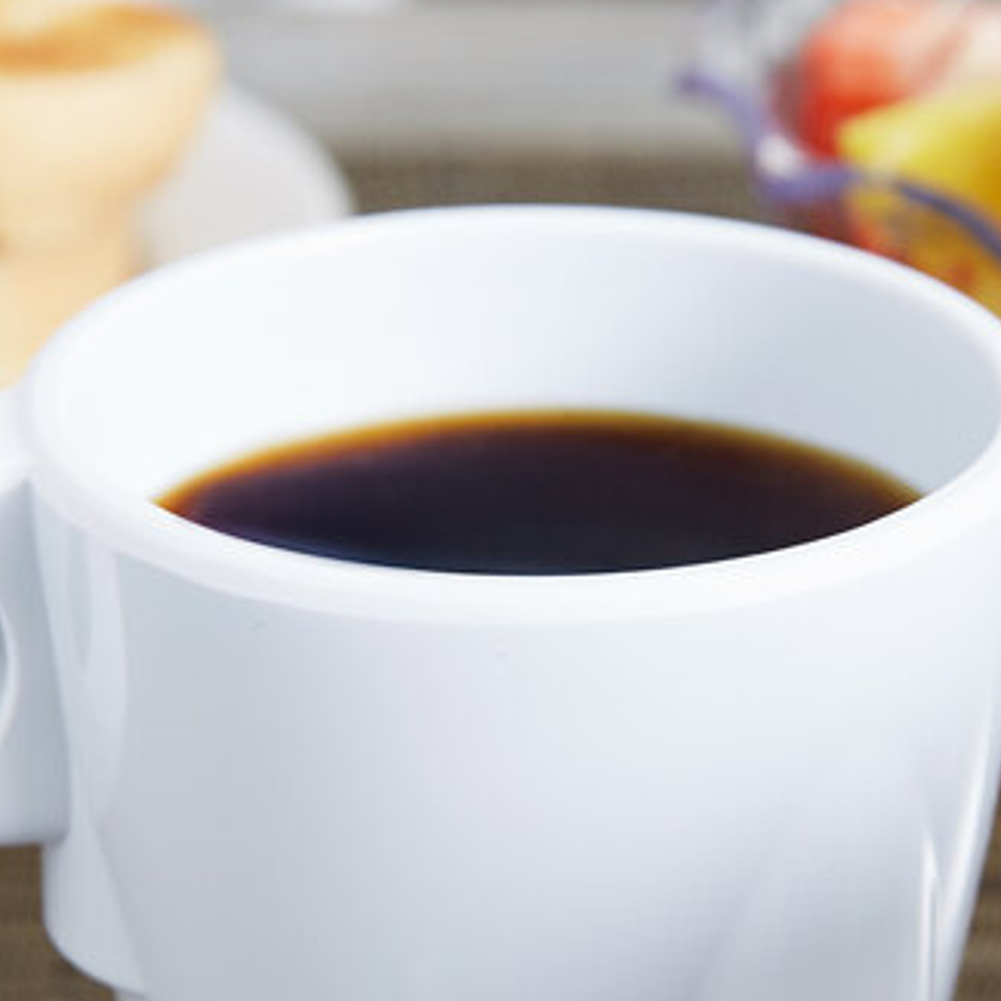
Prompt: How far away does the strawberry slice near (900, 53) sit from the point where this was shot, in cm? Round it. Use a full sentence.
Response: The strawberry slice near (900, 53) is at a depth of 47 cm.

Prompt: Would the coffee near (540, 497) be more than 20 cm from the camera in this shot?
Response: yes

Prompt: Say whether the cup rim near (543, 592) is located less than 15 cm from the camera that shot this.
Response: no

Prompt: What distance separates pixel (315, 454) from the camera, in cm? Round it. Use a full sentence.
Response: The camera sees pixel (315, 454) at a depth of 35 cm.

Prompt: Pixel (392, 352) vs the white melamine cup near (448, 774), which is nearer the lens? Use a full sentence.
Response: Comparing pixel (392, 352) and the white melamine cup near (448, 774), the smaller distance from the camera belongs to the white melamine cup near (448, 774).

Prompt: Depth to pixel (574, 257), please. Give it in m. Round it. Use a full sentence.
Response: Pixel (574, 257) sits 0.35 m from the camera.

